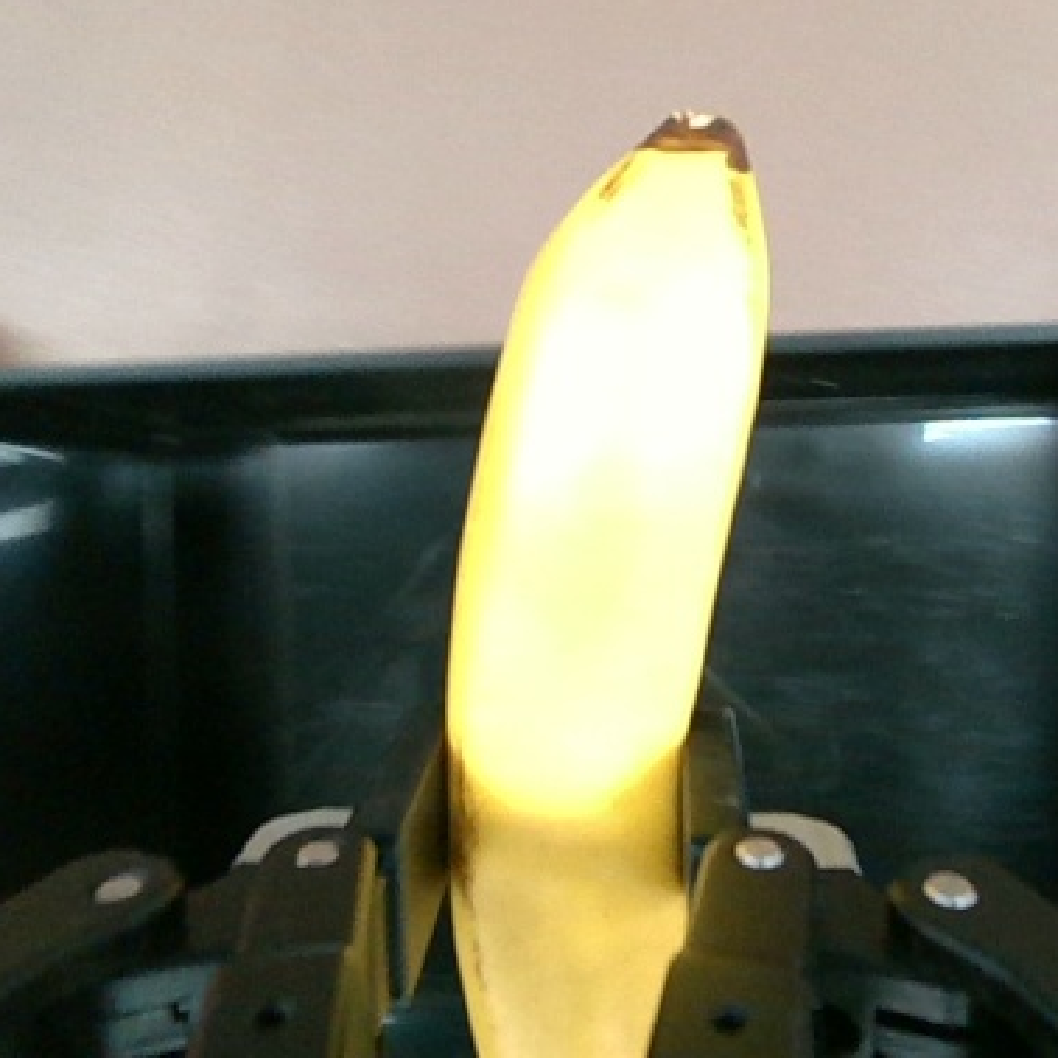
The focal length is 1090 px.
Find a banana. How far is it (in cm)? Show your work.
Pixel: (628, 384)
Opposite edges: (460, 567), (713, 602)
Size in the image = sqrt((713 - 460)^2 + (602 - 567)^2) = 255 px
Actual size ≈ 3.4 cm
Distance from the camera = focal length * actual size / size in the image = 1090 * 3.4 / 255 = 14.5 cm
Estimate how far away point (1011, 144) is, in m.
0.330
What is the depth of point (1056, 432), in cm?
32.4
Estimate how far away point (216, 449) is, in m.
0.321
